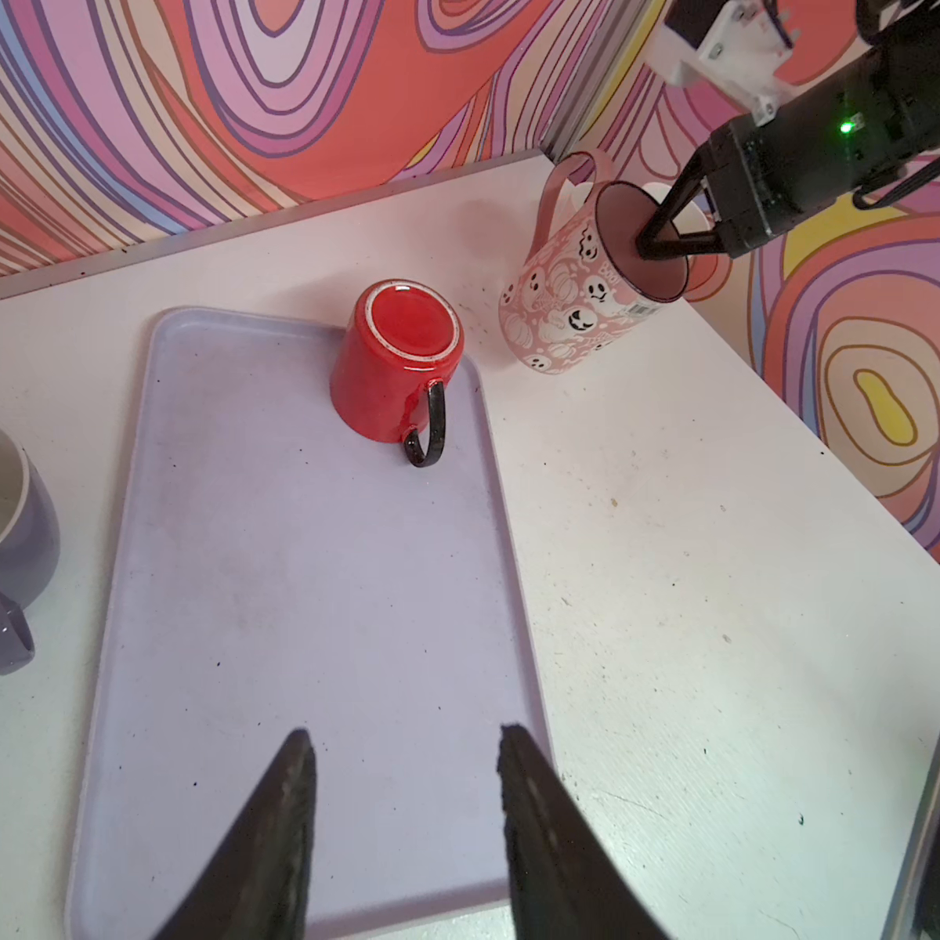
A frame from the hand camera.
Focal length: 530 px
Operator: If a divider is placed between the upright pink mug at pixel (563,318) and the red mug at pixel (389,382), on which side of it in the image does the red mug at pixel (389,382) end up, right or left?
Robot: left
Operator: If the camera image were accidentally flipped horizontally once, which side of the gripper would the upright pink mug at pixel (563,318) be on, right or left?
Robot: left
